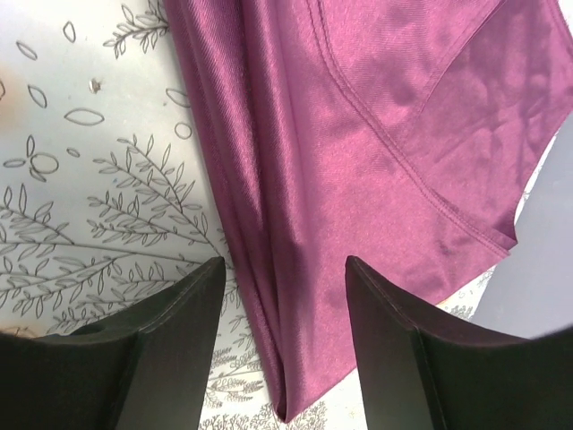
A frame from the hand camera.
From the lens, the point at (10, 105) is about ten centimetres away.
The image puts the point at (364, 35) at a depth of sixteen centimetres.
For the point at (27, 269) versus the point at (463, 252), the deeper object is the point at (463, 252).
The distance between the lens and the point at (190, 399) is ten centimetres.
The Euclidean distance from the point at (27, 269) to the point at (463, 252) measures twenty-five centimetres.
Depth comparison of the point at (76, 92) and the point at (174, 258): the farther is the point at (174, 258).
